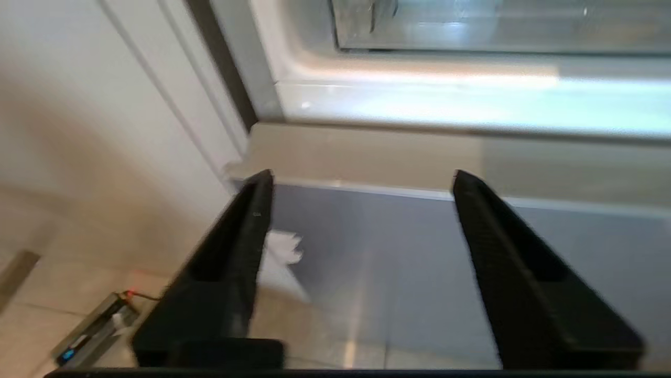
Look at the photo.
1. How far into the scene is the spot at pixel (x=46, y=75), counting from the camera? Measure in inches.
13.1 inches
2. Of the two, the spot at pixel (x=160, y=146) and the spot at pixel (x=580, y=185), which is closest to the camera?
the spot at pixel (x=580, y=185)
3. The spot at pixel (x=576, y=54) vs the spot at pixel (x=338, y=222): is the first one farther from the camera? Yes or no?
no
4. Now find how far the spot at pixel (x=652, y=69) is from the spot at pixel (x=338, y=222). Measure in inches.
9.5 inches
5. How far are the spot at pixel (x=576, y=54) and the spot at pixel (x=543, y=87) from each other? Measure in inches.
1.1 inches
